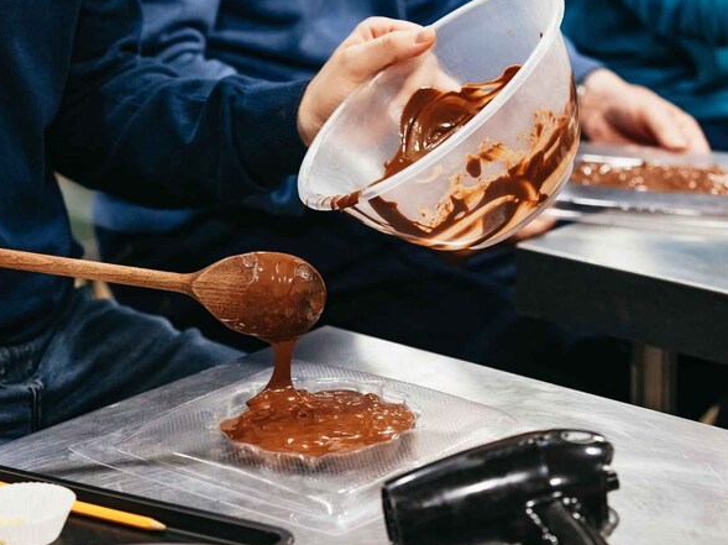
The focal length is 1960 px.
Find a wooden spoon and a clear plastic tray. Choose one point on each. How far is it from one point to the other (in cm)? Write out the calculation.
Wooden spoon: pixel (215, 287), depth ≈ 133.3 cm
Clear plastic tray: pixel (289, 472), depth ≈ 122.2 cm
Difference across the image ≈ 12.5 cm
Depth difference = 133.3 − 122.2 = 11.1 cm
Straight-line distance = √(difference across the image² + depth difference²) = √(12.5² + 11.1²) = 16.7 cm
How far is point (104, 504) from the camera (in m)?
1.170
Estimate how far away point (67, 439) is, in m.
1.303
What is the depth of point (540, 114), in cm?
125.6
